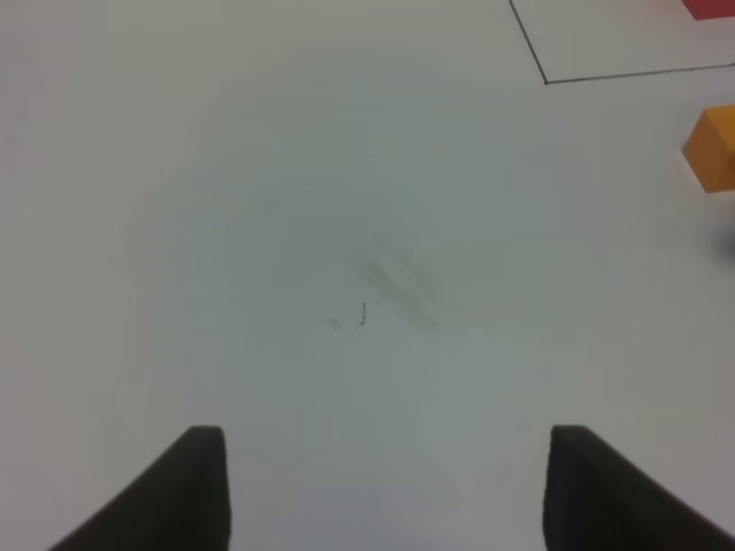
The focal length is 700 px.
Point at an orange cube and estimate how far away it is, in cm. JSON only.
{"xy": [714, 147], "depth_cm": 41.2}
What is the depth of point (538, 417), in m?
0.35
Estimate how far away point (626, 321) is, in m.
0.38
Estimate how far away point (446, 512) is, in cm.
32.3
